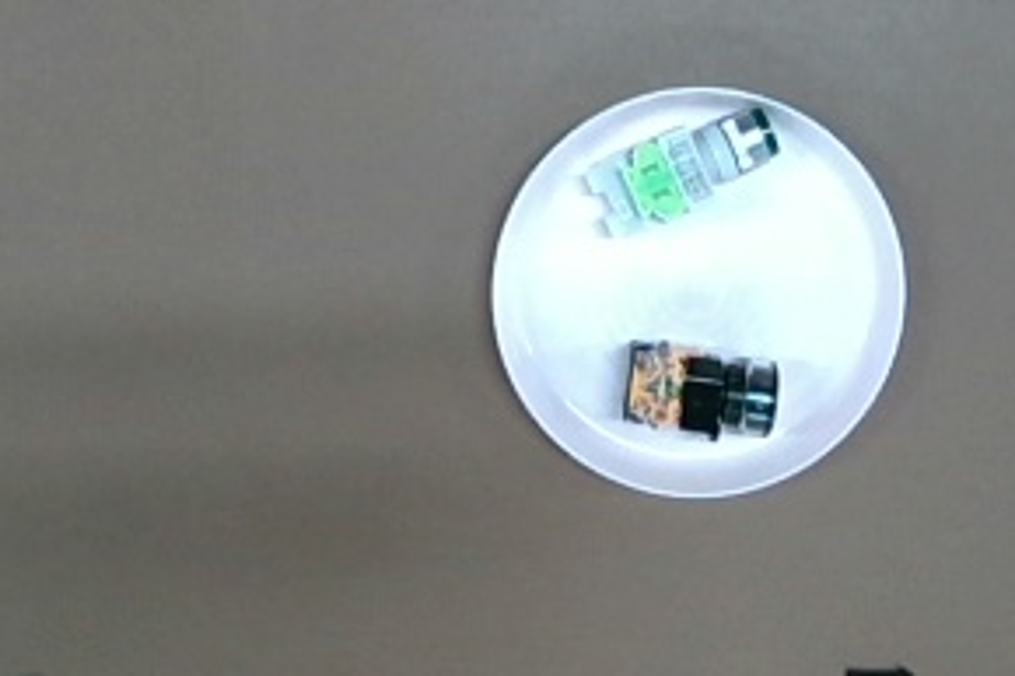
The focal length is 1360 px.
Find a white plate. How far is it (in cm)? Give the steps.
Pixel: (785, 271)
Endpoints: (491, 292), (904, 292)
Apparent size = 904 - 491 = 413 px
True size ≈ 18.5 cm
Distance from the camera = focal length × true size / apparent size = 1360 × 18.5 / 413 = 60.9 cm
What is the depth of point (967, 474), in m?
0.629
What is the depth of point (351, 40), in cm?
61.9
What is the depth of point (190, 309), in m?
0.627
